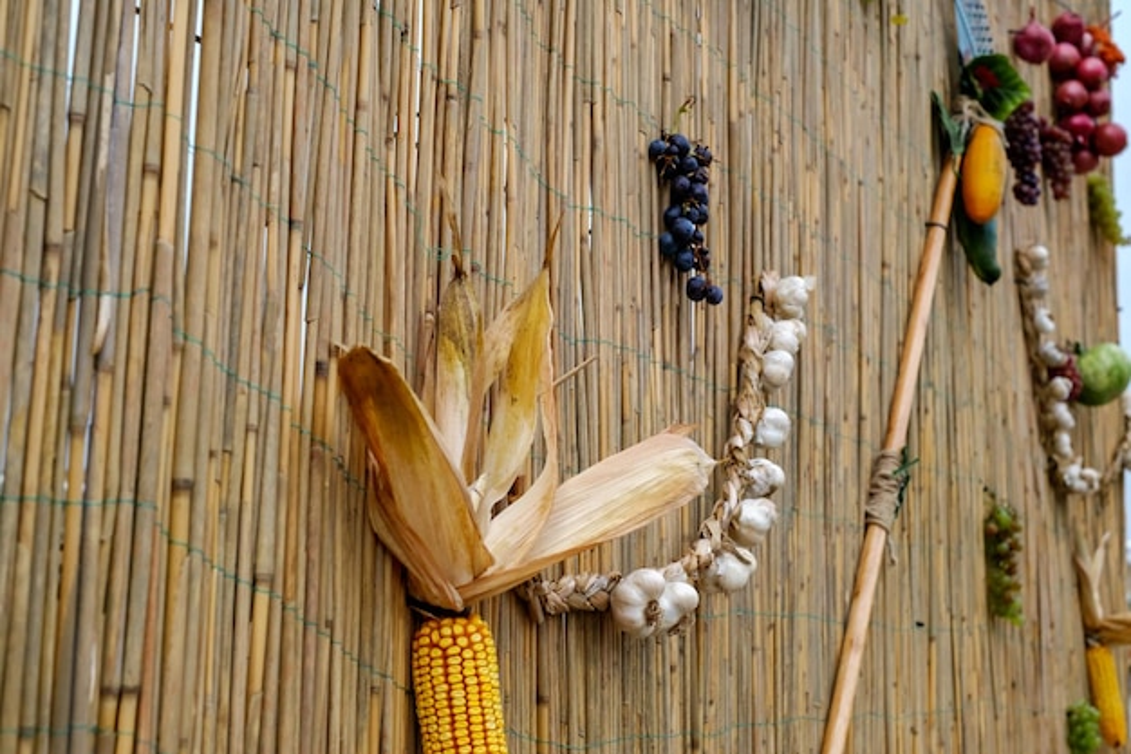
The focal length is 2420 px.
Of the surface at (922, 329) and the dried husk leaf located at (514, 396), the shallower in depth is the dried husk leaf located at (514, 396).
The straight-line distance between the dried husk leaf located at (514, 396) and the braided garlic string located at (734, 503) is 0.30 metres.
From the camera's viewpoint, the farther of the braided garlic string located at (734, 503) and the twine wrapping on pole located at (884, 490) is the twine wrapping on pole.
